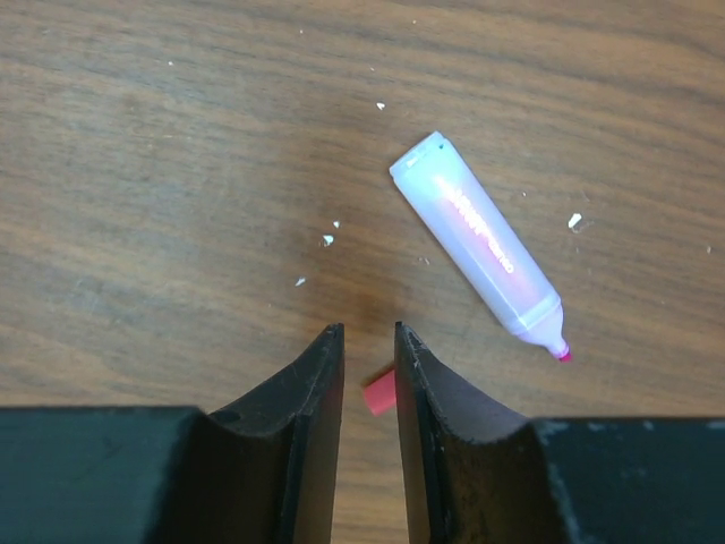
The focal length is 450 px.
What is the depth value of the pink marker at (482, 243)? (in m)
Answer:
0.158
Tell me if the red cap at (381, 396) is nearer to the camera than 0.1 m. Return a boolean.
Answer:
false
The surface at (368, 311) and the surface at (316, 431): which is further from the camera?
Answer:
surface at (368, 311)
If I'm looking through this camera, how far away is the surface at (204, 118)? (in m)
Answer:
0.156
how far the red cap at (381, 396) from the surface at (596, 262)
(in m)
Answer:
0.101
